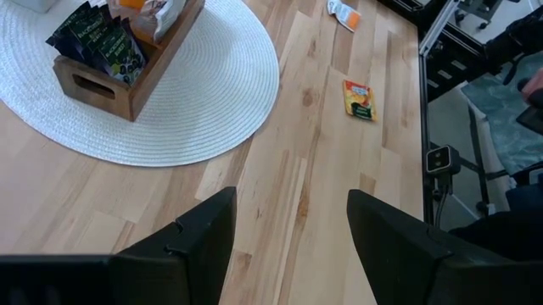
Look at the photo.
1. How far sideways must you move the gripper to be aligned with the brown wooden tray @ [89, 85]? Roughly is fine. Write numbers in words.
Left: twenty centimetres.
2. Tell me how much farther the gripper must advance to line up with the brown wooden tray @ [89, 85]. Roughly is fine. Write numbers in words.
Twenty centimetres.
